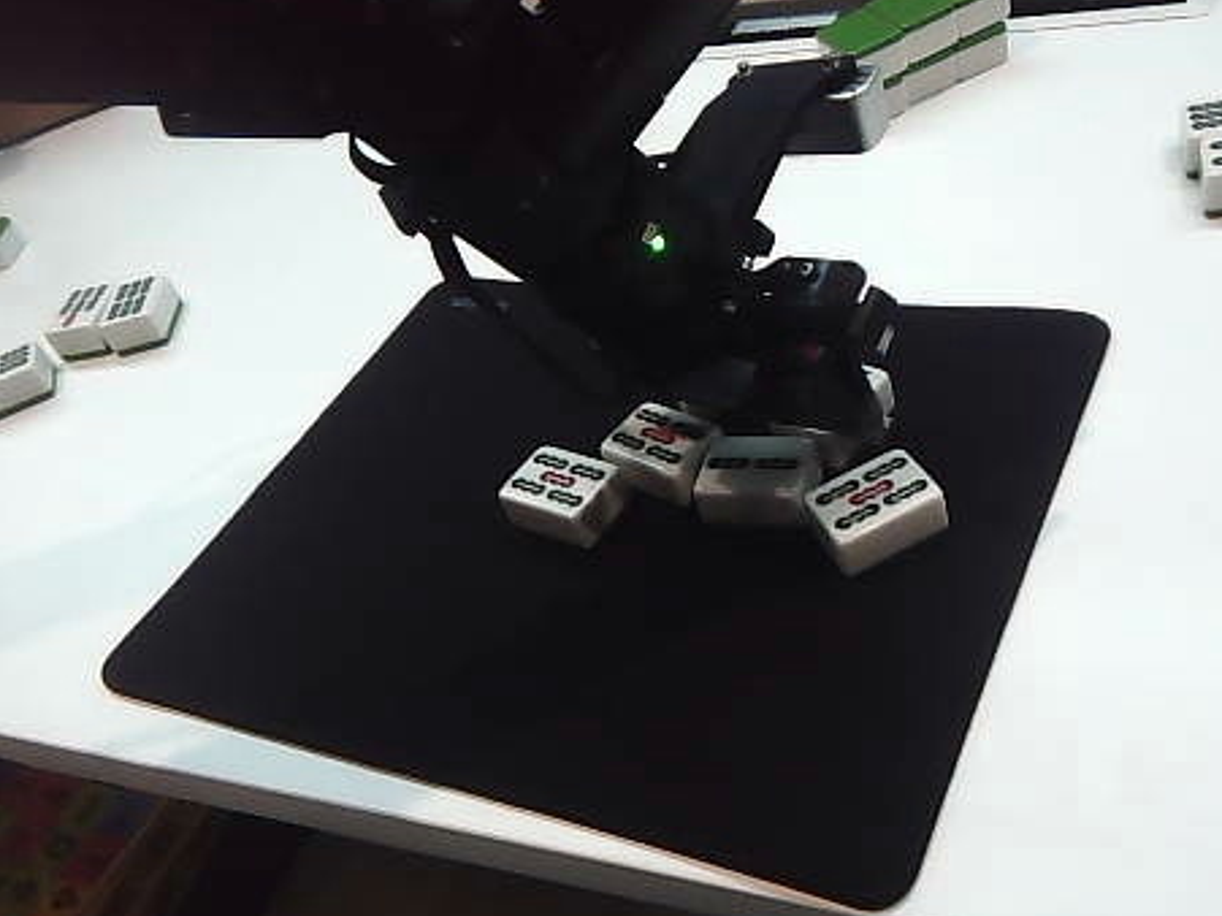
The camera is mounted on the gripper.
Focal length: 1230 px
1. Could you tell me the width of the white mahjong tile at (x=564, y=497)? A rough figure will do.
I'd say 5cm.
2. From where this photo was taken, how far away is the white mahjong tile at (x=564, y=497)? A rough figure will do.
50cm from the camera.
